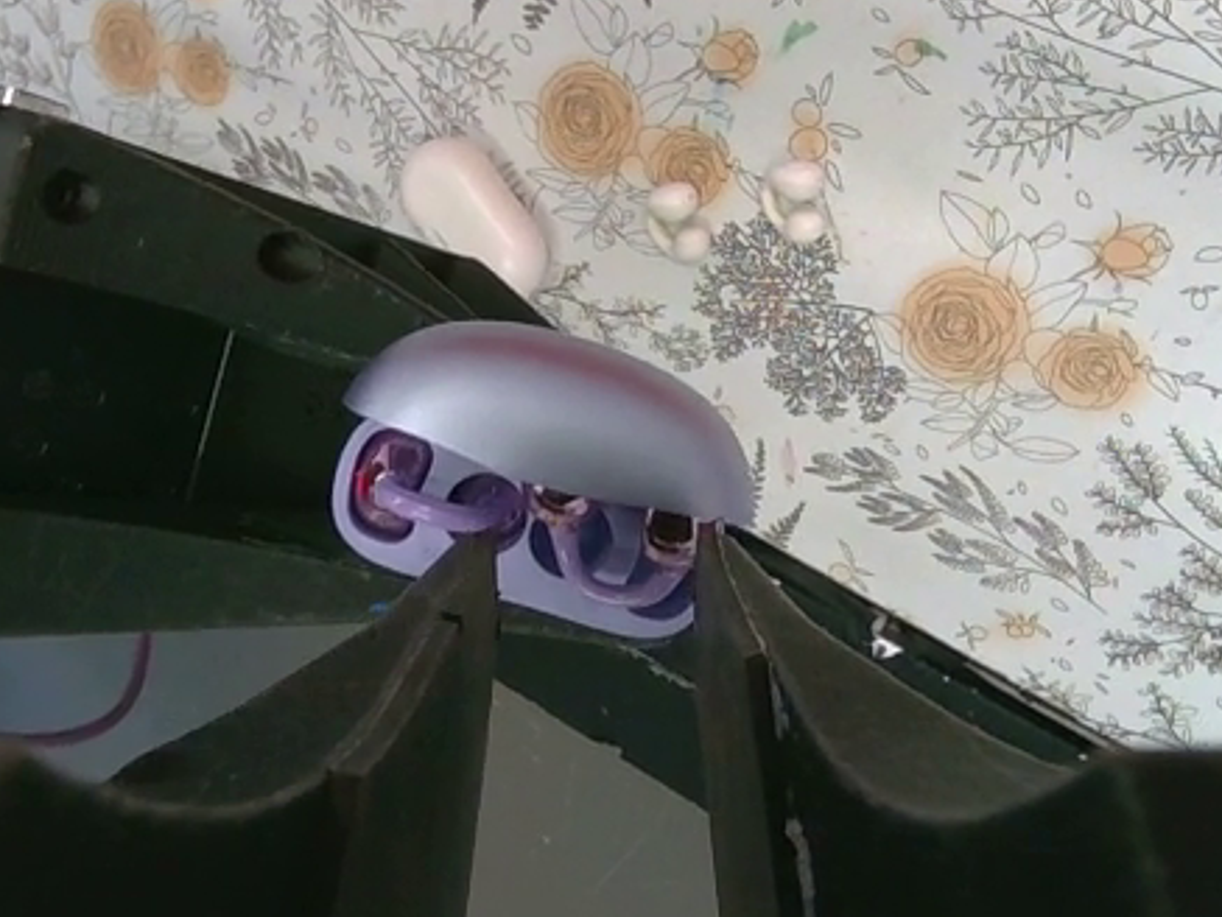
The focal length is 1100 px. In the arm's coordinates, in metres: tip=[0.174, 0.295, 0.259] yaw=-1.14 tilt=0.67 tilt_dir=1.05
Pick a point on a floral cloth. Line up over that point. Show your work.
Floral cloth: pixel (1117, 15)
Where the gripper would land: (920, 248)
Gap right in the picture ≈ 0.049 m
Gap up in the picture ≈ 0.071 m
Picture right, in the arm's axes = (cos(yaw), sin(yaw)) = (cos(-1.14), sin(-1.14)) = (0.418, -0.909)
Picture up, in the arm's axes = (-sin(yaw), cos(yaw)) = (0.909, 0.418)
Move = gap right * picture right + gap up * picture up = 0.049 * (0.418, -0.909) + 0.071 * (0.909, 0.418) = (0.085, -0.015) m
New position = tip + move = (0.174, 0.295) + (0.085, -0.015) = (0.259, 0.280) m
Length of the move = sqrt(0.085^2 + (-0.015)^2) = 0.086 m
Lined up to begin with (within 0.02 m)? 0.086 >= 0.02, so no
